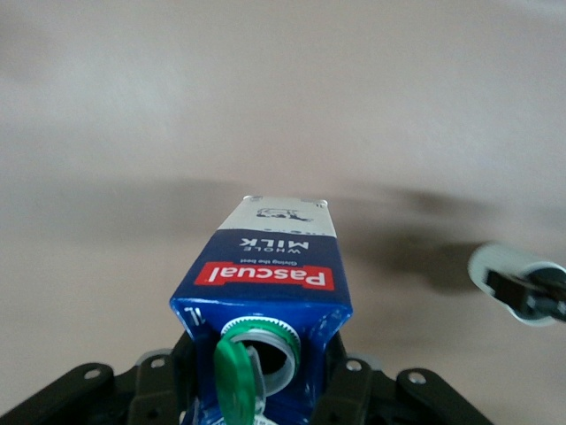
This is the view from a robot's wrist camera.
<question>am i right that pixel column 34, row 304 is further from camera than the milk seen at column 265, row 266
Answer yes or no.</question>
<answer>Yes</answer>
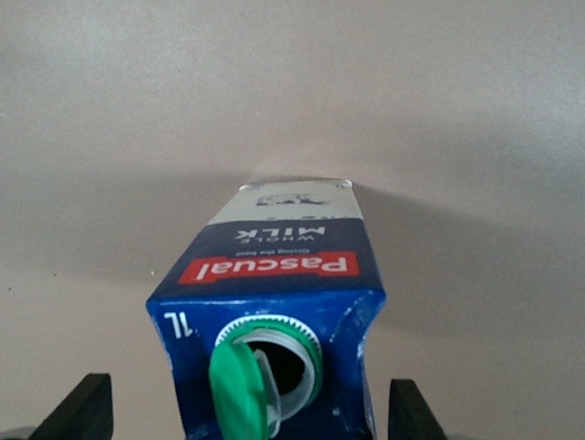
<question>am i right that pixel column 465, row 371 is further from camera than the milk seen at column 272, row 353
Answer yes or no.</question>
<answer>Yes</answer>
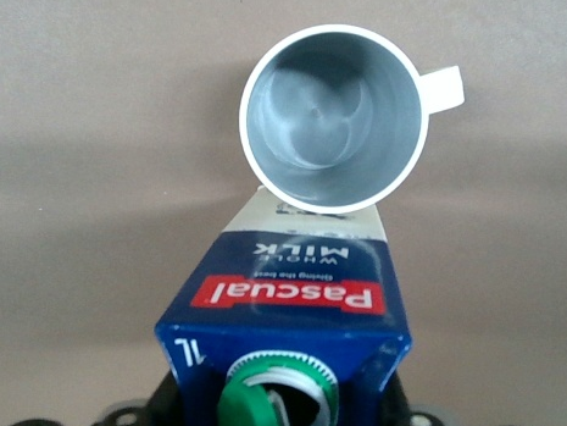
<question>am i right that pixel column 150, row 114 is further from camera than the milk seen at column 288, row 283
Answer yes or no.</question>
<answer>Yes</answer>
